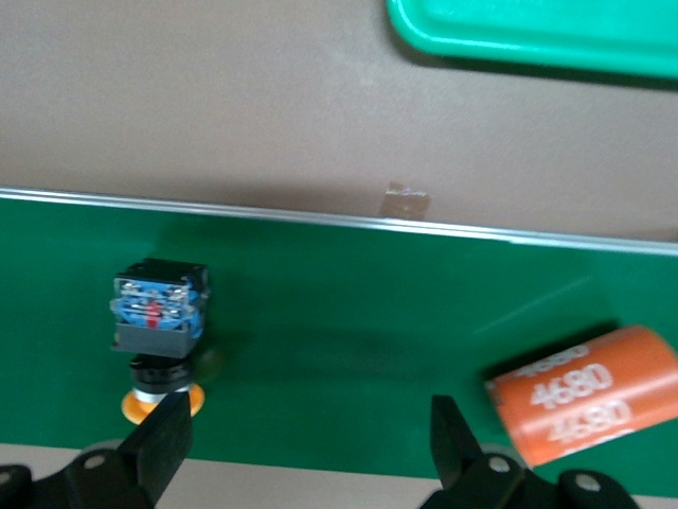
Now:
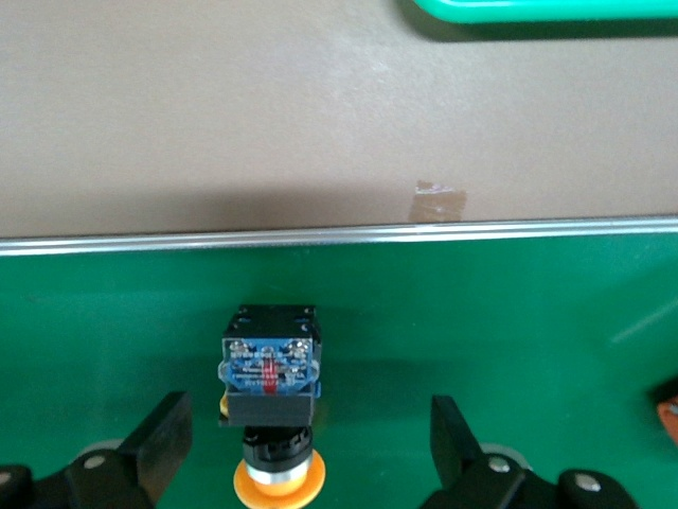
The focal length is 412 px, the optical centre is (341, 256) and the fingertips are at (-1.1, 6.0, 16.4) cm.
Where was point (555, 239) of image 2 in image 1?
[487, 241]
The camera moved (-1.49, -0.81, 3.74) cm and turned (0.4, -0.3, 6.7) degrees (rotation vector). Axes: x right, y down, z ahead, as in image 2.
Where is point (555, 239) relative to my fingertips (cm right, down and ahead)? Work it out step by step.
In image 1: (487, 241)
Lens distortion: small
Without the rotation = (487, 241) rotated by (-0.4, 0.3, -6.7) degrees = (487, 227)
Shift in x = 487 - 555 = -68 px
Pixels from centre = 487 - 341 = 146 px
Depth = (focal length × move right - pixels from centre × move ahead) / shift = (412 × (-1.49) - 146 × 3.74) / (-68) = (-613.88 - 546.04) / (-68) = -1159.92 / (-68) = 17.1 cm
Right of the camera = (x - centre x) × depth / focal length = (555 - 341) × 17.1 / 412 = 8.9 cm
Down from the camera = (y - centre y) × depth / focal length = (239 - 256) × 17.1 / 412 = -0.7 cm
From the fingertips = (right, down, depth) - fingertips = (8.9, -0.7, 17.1) - (-1.1, 6.0, 16.4) = (10.0, -6.7, 0.7) cm
Between the fingers? no
